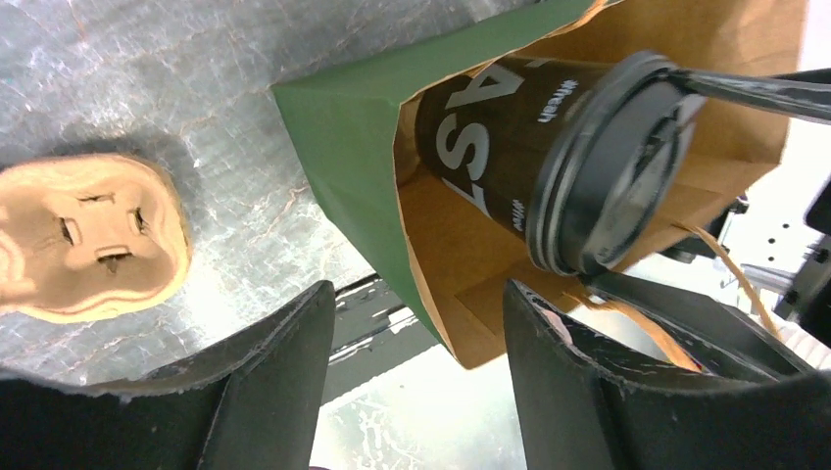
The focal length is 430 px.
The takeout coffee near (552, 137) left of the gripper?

no

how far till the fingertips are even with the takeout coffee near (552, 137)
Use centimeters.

3.4 cm ahead.

